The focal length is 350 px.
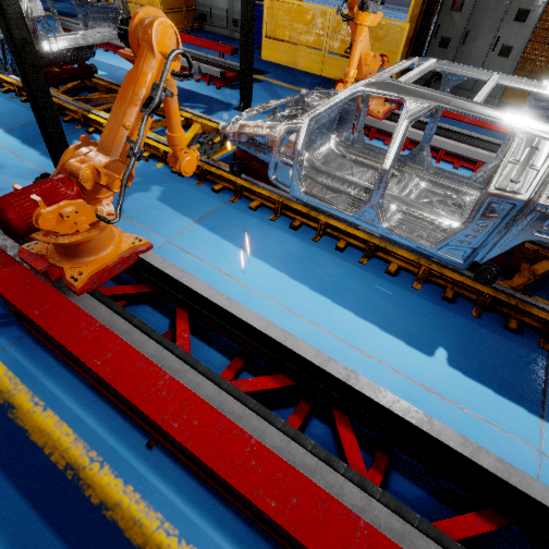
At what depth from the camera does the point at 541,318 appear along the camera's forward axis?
11.6 feet

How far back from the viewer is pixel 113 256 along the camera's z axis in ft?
10.3

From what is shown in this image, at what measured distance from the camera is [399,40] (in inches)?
313

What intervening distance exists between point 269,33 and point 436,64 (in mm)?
7543

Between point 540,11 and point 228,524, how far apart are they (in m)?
10.7

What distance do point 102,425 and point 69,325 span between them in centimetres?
78

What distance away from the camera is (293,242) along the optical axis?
4.25 meters

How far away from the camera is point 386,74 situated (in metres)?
3.23

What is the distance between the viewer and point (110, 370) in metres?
2.25

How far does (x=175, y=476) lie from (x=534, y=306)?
3604 millimetres

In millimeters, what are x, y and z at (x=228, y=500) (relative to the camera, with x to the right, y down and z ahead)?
(-302, 1481, 2324)

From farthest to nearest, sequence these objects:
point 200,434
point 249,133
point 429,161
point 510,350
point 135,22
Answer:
point 429,161 → point 249,133 → point 510,350 → point 135,22 → point 200,434

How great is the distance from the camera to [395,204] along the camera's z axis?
167 inches

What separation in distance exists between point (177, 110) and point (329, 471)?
331 cm

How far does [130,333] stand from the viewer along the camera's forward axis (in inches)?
107

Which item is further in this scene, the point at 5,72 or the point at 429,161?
the point at 5,72

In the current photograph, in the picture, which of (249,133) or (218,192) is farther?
(218,192)

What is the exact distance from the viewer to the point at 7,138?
18.1 ft

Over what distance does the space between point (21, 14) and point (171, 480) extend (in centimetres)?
449

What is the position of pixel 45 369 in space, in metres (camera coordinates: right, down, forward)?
(-1.85, 0.77, 2.87)

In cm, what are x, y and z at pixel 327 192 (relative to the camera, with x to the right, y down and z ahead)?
(69, -107, 450)

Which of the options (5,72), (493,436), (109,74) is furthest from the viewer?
(109,74)
